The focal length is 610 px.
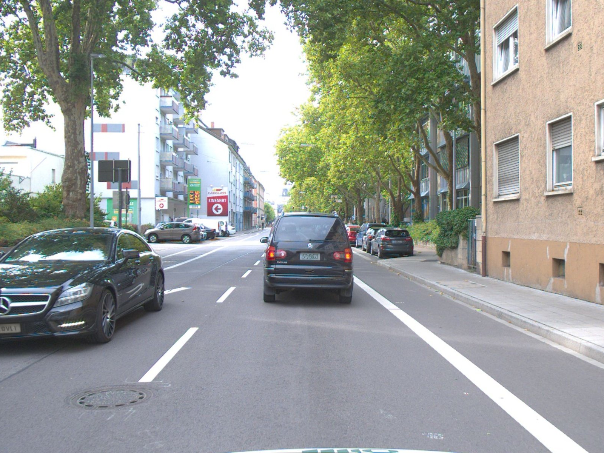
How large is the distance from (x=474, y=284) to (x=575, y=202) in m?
3.73

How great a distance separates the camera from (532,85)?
540 inches

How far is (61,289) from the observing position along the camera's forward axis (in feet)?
24.4

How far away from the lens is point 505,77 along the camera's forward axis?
603 inches

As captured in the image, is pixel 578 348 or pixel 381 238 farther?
pixel 381 238

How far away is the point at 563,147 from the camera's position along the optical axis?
40.9 feet

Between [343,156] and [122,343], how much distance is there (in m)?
39.2

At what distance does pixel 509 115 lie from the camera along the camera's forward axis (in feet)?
49.7

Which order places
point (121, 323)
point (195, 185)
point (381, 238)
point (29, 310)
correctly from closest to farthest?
point (29, 310) < point (121, 323) < point (381, 238) < point (195, 185)

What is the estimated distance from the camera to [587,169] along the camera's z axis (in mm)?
11257

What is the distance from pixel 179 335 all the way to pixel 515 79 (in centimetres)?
1063

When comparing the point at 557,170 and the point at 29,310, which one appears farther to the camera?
the point at 557,170

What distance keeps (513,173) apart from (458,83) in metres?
6.10

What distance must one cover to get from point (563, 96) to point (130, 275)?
9006mm

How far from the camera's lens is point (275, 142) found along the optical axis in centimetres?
7987

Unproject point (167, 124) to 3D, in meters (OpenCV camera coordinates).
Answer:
(-15.35, -11.19, 70.17)

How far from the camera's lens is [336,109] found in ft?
158

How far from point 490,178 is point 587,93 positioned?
5.47 metres

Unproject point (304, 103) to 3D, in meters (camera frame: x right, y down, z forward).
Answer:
(0.31, -12.74, 66.02)

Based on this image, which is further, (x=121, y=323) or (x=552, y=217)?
(x=552, y=217)

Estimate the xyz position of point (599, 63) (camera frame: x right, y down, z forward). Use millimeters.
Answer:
(5324, -2774, 10754)

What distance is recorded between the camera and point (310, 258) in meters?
10.9

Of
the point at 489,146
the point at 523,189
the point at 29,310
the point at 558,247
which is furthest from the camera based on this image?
the point at 489,146
